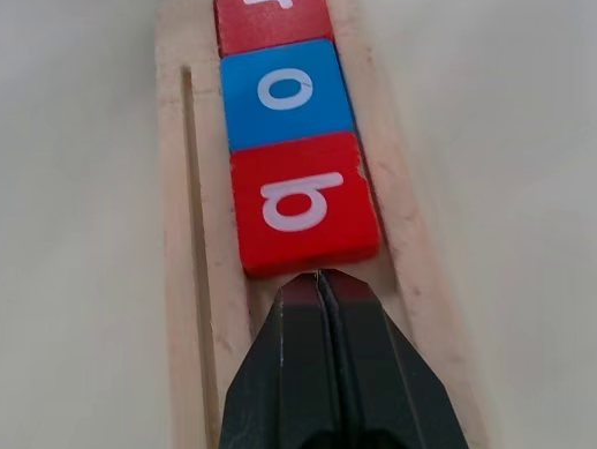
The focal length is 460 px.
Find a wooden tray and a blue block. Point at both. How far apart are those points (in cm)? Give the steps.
Wooden tray: at (216, 306), depth ~ 10.0 cm
Blue block: at (285, 94), depth ~ 11.2 cm
Offset across the image ~ 5.3 cm
Depth offset = 11.2 - 10.0 = 1.2 cm
Straight-line distance = sqrt(offset across the image**2 + depth offset**2) = sqrt(5.3**2 + 1.2**2) = 5.4 cm
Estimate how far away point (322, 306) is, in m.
0.08
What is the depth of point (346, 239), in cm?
9.5
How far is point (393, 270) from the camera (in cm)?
10.0
